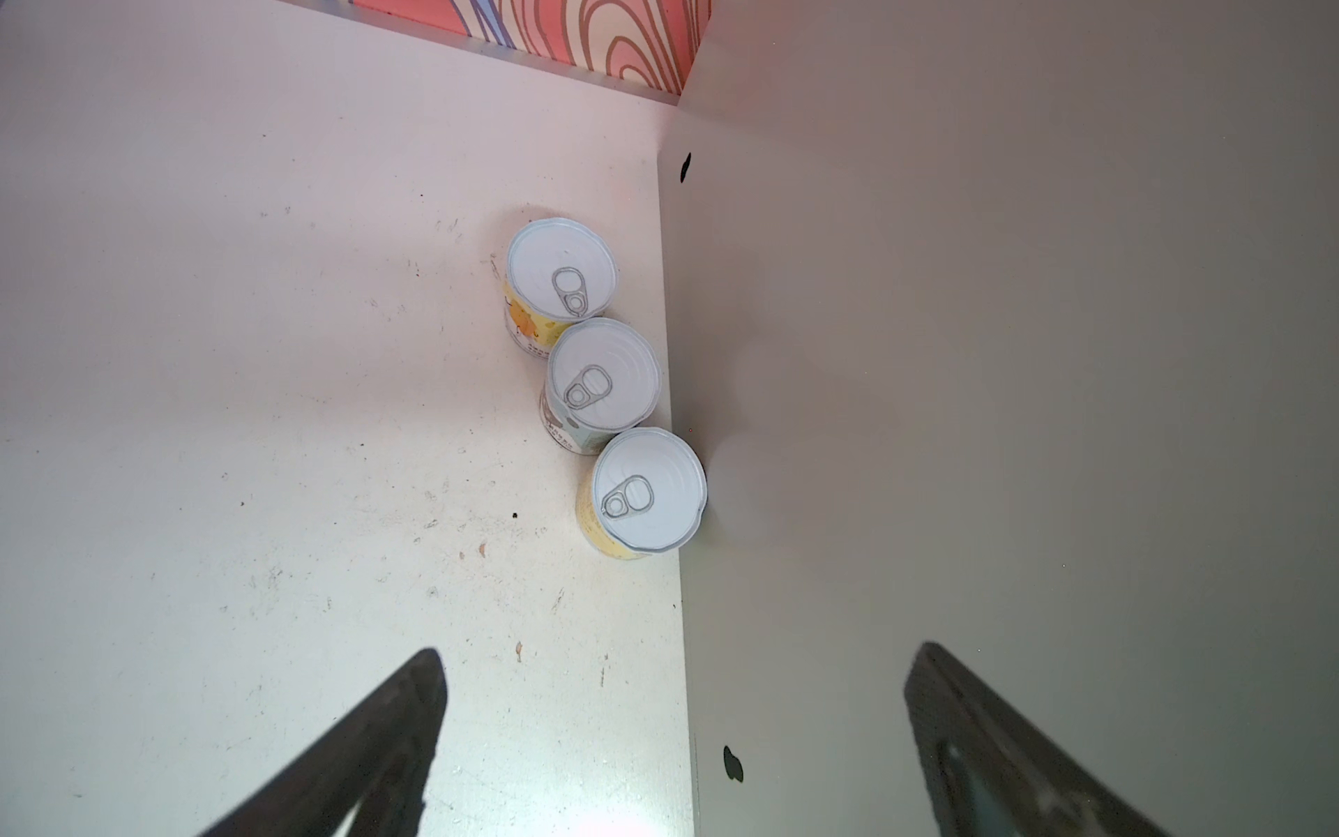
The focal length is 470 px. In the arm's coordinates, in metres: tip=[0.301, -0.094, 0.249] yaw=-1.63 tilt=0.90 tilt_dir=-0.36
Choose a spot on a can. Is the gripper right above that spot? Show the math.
Can: pixel (560, 259)
Going straight down, the gripper lands at: (542, 634)
Gap right in the image ≈ -0.015 m (measured parallel to the ground, though from here the point appears right of the landing spot)
Gap up in the image ≈ 0.221 m
Image right, in the arm's axes = (cos(yaw), sin(yaw)) = (cos(-1.63), sin(-1.63)) = (-0.059, -0.998)
Image up, in the arm's axes = (-sin(yaw), cos(yaw)) = (0.998, -0.059)
Move = gap right * image right + gap up * image up = -0.015 * (-0.059, -0.998) + 0.221 * (0.998, -0.059) = (0.221, 0.002) m
Target = tip + move = (0.301, -0.094) + (0.221, 0.002) = (0.522, -0.092) m
Distance to move = sqrt(0.221^2 + 0.002^2) = 0.221 m
Lined up (within 0.02 m)? 0.221 >= 0.02, so no
